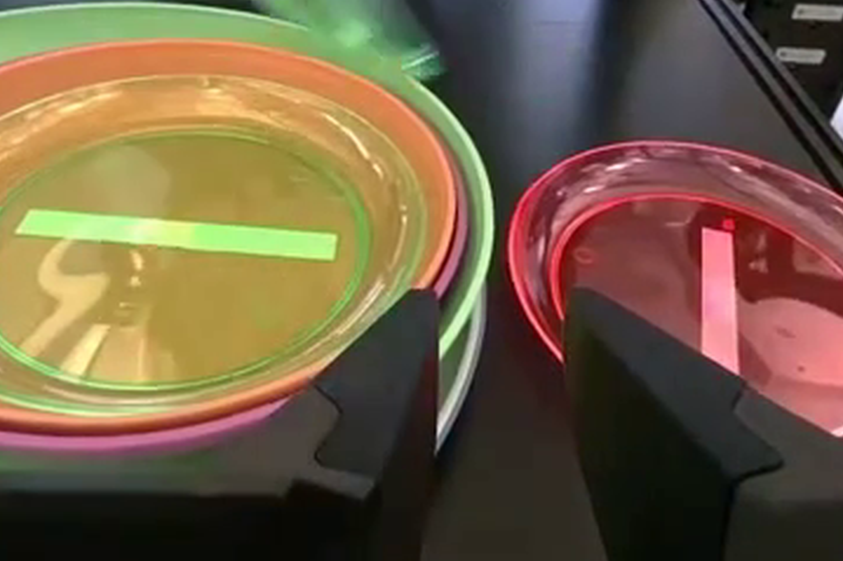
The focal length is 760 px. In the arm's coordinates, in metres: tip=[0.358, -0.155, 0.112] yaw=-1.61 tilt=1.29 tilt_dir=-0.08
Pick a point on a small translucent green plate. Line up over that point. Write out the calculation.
Small translucent green plate: at (177, 235)
Spot straight below the gripper: below the image
Error right in the image ≈ -0.086 m
Error up in the image ≈ 0.123 m
Image right, in the arm's axes = (cos(yaw), sin(yaw)) = (cos(-1.61), sin(-1.61)) = (-0.039, -0.999)
Image up, in the arm's axes = (-sin(yaw), cos(yaw)) = (0.999, -0.039)
Move = error right · image right + error up · image up = -0.086 · (-0.039, -0.999) + 0.123 · (0.999, -0.039) = (0.126, 0.081) m
Goal = tip + move = (0.358, -0.155) + (0.126, 0.081) = (0.484, -0.074) m
Length of the move = √(0.126² + 0.081²) = 0.150 m
Lined up before moving (within 0.02 m)? 0.150 ≥ 0.02, so no
